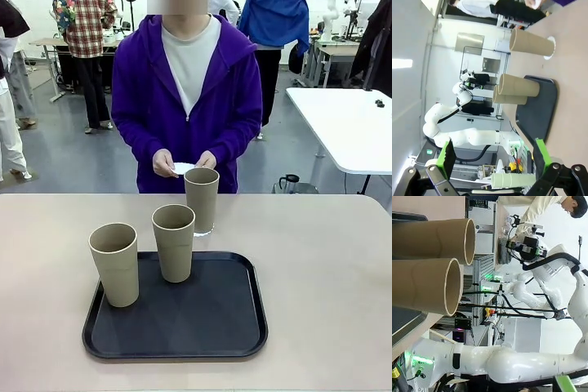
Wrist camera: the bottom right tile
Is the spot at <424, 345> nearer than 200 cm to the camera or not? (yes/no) Yes.
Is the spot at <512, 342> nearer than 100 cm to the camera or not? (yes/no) No.
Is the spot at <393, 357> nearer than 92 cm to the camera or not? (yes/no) Yes.
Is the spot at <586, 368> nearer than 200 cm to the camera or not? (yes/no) Yes.
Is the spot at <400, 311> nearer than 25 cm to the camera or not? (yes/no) No.
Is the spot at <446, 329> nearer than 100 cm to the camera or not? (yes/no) No.
